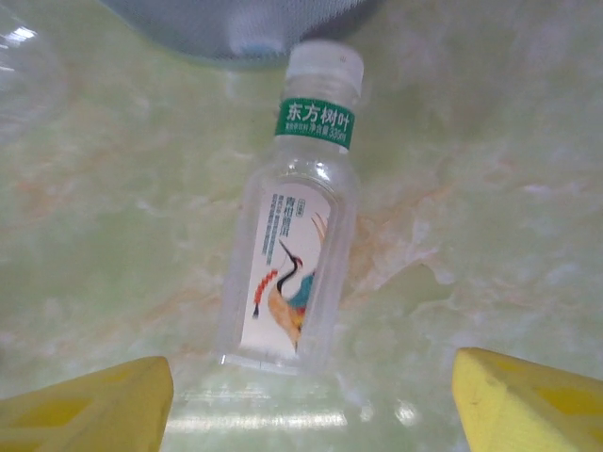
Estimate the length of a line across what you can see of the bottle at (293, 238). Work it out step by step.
Real span ≈ 16.1 cm
Edges: (266, 369), (334, 43)
Apparent span = √((334 - 266)² + (369 - 43)²) = 333 px
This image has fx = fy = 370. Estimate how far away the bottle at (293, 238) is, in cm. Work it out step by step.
Distance from the camera = focal length · real span / apparent span = 370 · 16.1 / 333 = 17.9 cm
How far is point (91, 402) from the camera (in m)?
0.07
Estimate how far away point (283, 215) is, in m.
0.17
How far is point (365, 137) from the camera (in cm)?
22.4
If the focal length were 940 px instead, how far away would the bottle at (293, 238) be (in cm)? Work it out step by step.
Distance from the camera = focal length · real span / apparent span = 940 · 16.1 / 333 = 45.4 cm
